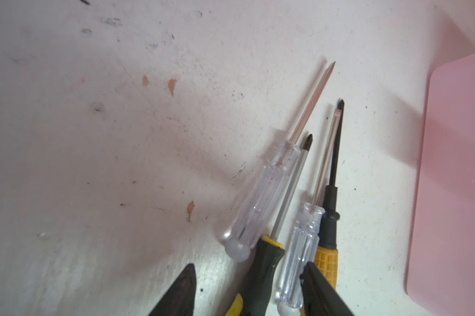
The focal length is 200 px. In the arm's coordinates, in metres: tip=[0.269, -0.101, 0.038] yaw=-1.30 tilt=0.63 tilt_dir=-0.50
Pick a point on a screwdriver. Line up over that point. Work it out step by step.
Screwdriver: pixel (253, 216)
Spot straight below the gripper: (223, 251)
Error right in the image: about 0.020 m
Error up in the image: about 0.018 m
Image right, in the arm's axes = (cos(yaw), sin(yaw)) = (cos(-1.30), sin(-1.30)) = (0.267, -0.964)
Image up, in the arm's axes = (-sin(yaw), cos(yaw)) = (0.964, 0.267)
Move = error right * image right + error up * image up = 0.020 * (0.267, -0.964) + 0.018 * (0.964, 0.267) = (0.023, -0.014) m
New position = tip + move = (0.269, -0.101) + (0.023, -0.014) = (0.292, -0.115) m
Distance to move = sqrt(0.023^2 + (-0.014)^2) = 0.027 m
Already lined up (within 0.02 m)? 0.027 >= 0.02, so no
